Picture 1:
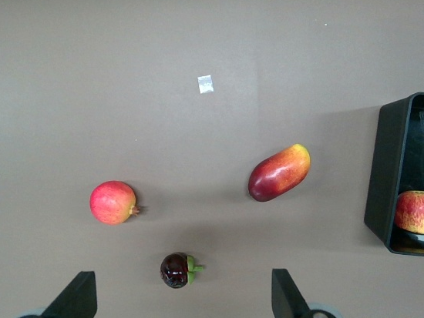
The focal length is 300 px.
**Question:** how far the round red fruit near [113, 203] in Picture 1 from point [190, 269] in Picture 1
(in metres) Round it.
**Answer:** 0.18 m

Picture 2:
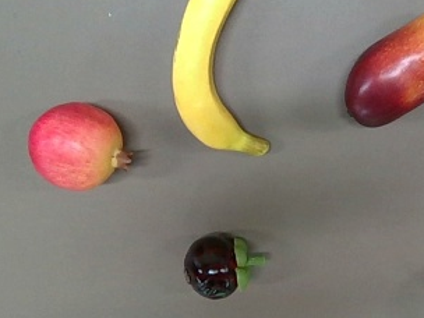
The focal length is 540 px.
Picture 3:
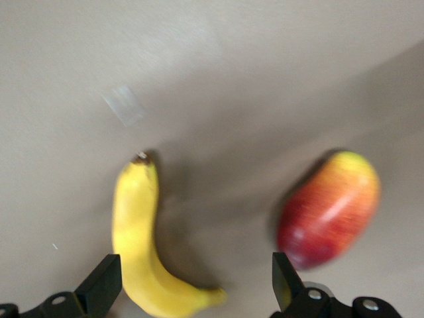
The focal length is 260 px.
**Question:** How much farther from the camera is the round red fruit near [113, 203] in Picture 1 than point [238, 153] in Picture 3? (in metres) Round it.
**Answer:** 0.25 m

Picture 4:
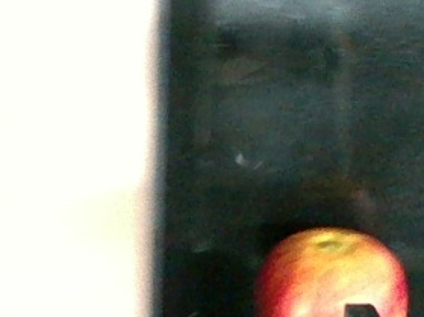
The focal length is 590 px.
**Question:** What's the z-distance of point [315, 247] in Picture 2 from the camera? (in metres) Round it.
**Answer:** 0.54 m

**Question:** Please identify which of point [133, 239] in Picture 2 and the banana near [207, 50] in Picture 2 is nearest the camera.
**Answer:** the banana near [207, 50] in Picture 2

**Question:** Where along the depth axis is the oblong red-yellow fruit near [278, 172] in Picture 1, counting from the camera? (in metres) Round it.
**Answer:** 0.49 m

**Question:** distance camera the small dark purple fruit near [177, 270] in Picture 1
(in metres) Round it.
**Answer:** 0.52 m

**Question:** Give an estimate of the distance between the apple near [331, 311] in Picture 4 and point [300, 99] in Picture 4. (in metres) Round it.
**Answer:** 0.10 m

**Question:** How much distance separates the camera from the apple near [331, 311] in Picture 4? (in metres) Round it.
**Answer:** 0.27 m

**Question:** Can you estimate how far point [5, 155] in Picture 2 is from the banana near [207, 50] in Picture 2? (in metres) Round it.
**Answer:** 0.23 m

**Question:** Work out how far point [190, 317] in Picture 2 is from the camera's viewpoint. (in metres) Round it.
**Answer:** 0.58 m

